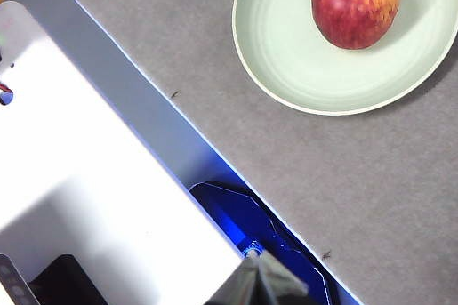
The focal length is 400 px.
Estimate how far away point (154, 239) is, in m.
0.395
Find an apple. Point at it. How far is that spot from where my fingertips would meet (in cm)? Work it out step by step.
Where the fingertips would meet: pixel (258, 264), depth ~ 13.4 cm
Apple: pixel (355, 6), depth ~ 30.8 cm
Ahead = object depth - fingertip depth = 30.8 - 13.4 = 17.4 cm
Right of the fingertips ~ 7.4 cm
Down from the fingertips ~ -16.4 cm
Total distance = sqrt(ahead**2 + right**2 + down**2) = sqrt(17.4**2 + 7.4**2 + (-16.4)**2) = 25.0 cm
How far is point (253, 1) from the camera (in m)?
0.409
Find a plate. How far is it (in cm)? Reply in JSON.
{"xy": [314, 76], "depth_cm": 38.2}
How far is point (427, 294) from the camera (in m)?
0.332
